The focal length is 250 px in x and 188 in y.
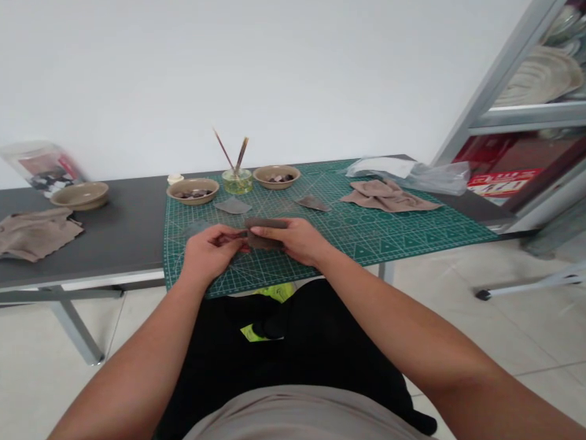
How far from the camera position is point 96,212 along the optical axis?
51.2 centimetres

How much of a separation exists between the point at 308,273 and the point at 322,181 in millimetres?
346

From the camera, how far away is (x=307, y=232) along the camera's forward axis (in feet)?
1.258

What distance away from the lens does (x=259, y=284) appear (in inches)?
15.27

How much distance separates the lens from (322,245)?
37.5 cm

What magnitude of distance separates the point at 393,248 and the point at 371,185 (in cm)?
22.2

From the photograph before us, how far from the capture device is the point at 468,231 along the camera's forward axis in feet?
1.647

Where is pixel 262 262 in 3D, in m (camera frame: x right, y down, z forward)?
(-0.054, 0.096, 0.413)

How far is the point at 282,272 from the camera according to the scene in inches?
15.93

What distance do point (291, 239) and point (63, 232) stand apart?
0.445m

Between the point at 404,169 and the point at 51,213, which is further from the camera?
the point at 404,169

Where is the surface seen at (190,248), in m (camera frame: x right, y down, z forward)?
(-0.151, 0.056, 0.342)

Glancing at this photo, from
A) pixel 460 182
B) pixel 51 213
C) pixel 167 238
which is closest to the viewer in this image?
pixel 167 238

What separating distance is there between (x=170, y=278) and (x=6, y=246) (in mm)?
296

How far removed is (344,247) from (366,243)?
0.043m

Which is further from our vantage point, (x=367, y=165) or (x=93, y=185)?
(x=367, y=165)

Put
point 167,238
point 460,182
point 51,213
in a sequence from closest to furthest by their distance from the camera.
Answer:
point 167,238 → point 51,213 → point 460,182

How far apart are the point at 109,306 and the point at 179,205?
936 millimetres

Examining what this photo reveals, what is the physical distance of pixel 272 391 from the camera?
12.49 inches

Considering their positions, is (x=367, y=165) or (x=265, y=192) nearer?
(x=265, y=192)

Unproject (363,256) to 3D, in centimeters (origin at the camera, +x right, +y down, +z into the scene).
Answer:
(11.9, 8.3, 43.6)

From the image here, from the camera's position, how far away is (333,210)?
53.6cm

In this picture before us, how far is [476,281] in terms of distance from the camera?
1.383m
